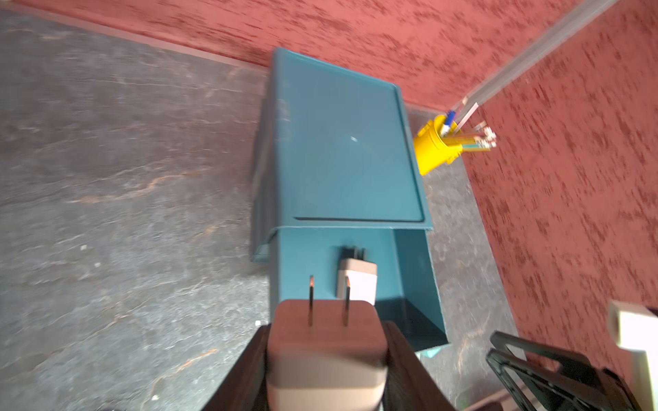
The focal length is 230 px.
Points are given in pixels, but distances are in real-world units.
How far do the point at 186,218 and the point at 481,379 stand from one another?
2.205ft

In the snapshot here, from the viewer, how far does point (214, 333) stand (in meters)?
0.34

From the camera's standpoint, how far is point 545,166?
1.964ft

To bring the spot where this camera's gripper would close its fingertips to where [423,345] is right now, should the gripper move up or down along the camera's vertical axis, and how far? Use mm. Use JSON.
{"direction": "down", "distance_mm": 95}

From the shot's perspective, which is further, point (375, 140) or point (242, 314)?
point (242, 314)

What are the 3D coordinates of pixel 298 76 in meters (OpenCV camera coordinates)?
(-0.032, -0.139, 0.270)

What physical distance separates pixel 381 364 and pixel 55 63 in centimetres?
60.6

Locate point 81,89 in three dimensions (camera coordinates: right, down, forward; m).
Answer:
(-0.400, -0.175, 0.377)

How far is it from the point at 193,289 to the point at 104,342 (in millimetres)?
110

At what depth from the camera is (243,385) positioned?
2.52 inches

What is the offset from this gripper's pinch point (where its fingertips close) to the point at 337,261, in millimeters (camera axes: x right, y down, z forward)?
(13, 17, 194)

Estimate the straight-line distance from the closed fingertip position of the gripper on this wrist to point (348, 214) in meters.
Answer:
0.15

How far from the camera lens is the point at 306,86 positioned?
10.65 inches

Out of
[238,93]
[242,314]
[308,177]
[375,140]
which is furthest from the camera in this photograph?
[238,93]

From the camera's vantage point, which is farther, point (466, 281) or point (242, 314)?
point (466, 281)

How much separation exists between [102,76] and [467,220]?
0.86m

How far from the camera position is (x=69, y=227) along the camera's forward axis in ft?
1.04

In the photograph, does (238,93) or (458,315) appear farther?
(458,315)

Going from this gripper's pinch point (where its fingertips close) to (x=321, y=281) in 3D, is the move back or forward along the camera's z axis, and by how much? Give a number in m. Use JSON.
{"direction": "forward", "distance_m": 0.179}

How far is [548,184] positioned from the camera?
1.944 feet

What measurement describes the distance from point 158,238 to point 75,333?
134mm

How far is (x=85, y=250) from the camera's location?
316 mm

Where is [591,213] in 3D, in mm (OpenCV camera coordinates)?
(601, 21, 522)

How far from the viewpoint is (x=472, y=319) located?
546mm

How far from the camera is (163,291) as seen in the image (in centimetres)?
33.6

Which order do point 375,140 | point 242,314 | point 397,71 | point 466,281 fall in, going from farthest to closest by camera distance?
point 397,71 > point 466,281 > point 242,314 > point 375,140

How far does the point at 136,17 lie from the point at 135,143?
0.25 m
